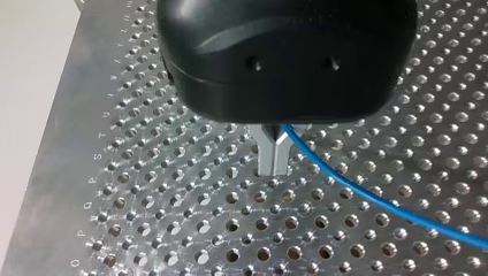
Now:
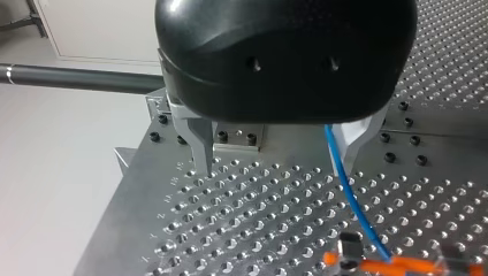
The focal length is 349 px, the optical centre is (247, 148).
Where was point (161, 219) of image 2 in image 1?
[124, 32]
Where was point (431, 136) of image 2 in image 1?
out of view
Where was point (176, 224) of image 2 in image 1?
[138, 34]
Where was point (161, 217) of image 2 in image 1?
[124, 31]
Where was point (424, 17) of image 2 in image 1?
out of view
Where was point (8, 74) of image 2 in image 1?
out of view
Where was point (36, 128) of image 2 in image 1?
out of view
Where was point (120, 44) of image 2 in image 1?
out of view
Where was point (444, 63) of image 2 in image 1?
out of view
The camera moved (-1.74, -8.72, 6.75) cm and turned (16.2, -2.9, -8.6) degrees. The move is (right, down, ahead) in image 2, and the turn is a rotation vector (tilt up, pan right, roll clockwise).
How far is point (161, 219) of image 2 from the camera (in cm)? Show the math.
In image 1: (124, 32)
Lens distortion: small
Without the rotation = (124, 32) rotated by (-16.2, 2.9, 8.6) degrees = (160, 121)
Disparity in y = 121 - 219 = -98 px
Pixels from centre = 121 - 148 = -27 px
Depth = (focal length * move down - pixels from centre * move ahead) / disparity = (349 * (-8.72) - (-27) * 6.75) / (-98) = (-3043.28 - (-182.25)) / (-98) = -2861.03 / (-98) = 29.2 cm
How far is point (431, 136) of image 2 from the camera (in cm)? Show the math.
In image 1: out of view, so can't triangulate
Depth by eye: about 37.8 cm
